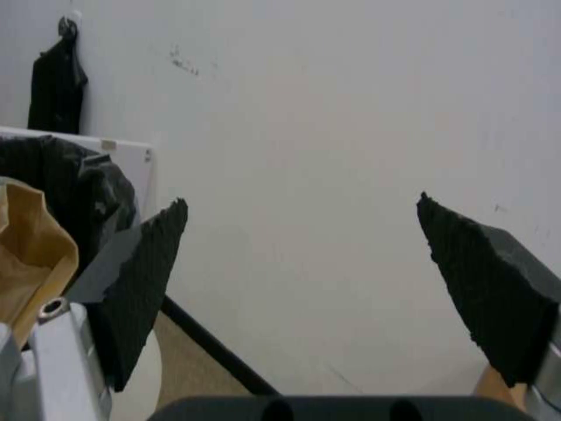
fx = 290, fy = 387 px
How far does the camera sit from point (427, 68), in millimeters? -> 673 millimeters
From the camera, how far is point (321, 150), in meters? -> 0.786 meters
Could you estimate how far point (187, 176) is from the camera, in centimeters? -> 96.8 centimeters
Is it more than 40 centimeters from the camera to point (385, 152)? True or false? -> true
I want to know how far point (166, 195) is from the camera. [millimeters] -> 1007 millimeters
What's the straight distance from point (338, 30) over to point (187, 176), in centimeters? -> 58.3 centimeters
